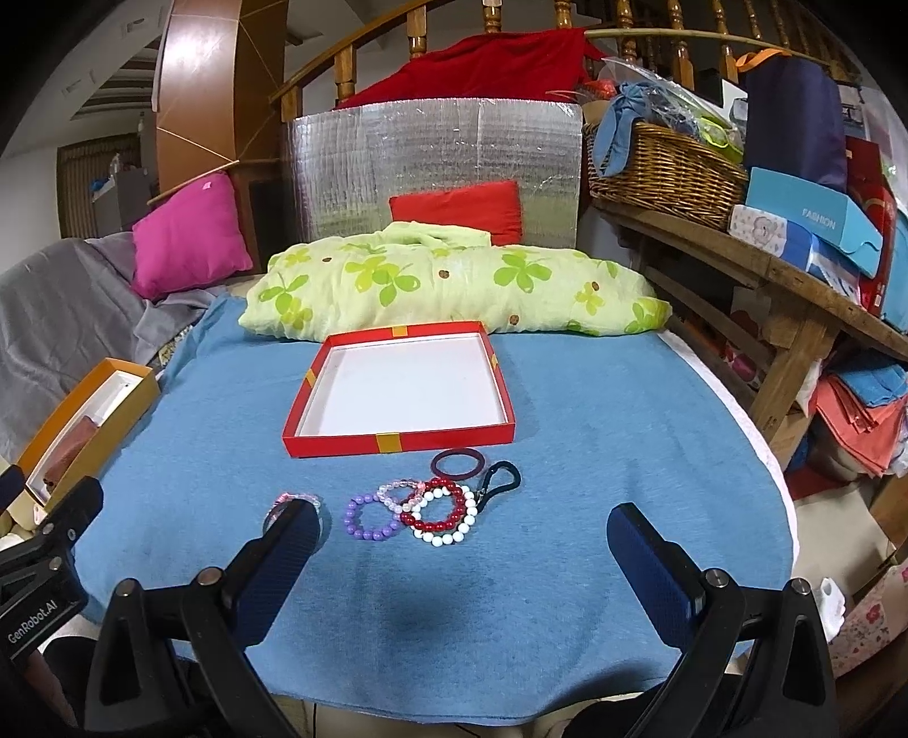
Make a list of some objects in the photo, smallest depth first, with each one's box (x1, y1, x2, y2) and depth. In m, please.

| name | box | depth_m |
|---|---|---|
| purple bead bracelet | [344, 494, 403, 542] | 0.314 |
| red bead bracelet | [400, 477, 467, 533] | 0.333 |
| red box tray | [283, 321, 515, 458] | 0.474 |
| wicker basket | [585, 121, 748, 231] | 0.550 |
| green floral quilt | [239, 222, 671, 342] | 0.576 |
| red pillow | [389, 180, 523, 246] | 0.957 |

